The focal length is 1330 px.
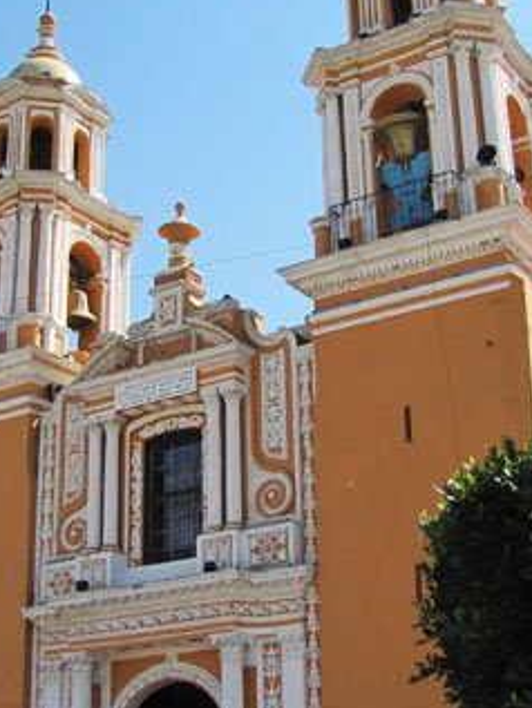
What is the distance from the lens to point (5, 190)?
22872 millimetres

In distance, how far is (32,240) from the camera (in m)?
22.5

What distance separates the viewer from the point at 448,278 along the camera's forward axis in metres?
17.2

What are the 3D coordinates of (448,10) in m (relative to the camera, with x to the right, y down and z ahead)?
(2.58, -4.89, 18.98)

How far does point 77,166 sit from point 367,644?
12.0 meters

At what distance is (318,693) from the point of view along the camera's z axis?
54.4 feet

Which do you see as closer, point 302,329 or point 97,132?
point 302,329

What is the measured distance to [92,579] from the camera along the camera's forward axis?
62.7ft

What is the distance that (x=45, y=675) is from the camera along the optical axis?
752 inches

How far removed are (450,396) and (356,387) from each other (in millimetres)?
1385

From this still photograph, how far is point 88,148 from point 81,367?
4.97 metres

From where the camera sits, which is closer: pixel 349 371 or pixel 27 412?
pixel 349 371

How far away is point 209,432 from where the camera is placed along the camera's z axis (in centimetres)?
1892

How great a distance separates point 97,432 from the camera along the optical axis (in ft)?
66.1

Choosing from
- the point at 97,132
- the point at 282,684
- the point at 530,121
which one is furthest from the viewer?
the point at 97,132

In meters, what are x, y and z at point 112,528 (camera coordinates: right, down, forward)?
(-2.25, 2.56, 19.43)

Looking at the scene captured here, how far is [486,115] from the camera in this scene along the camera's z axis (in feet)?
60.3

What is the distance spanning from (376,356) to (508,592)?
9151 mm

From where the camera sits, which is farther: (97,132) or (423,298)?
(97,132)

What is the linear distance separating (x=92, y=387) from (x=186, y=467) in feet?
6.45

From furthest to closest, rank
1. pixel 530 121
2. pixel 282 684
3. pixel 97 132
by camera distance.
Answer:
pixel 97 132, pixel 530 121, pixel 282 684

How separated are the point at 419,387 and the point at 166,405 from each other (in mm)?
4397

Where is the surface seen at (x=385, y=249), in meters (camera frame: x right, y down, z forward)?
(1.57, -1.38, 17.56)
